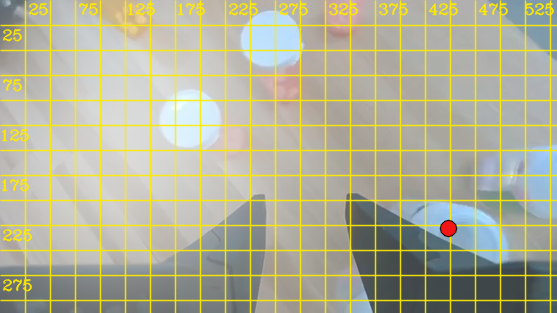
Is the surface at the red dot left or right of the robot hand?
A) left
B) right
B
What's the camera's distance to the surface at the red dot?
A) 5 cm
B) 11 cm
B
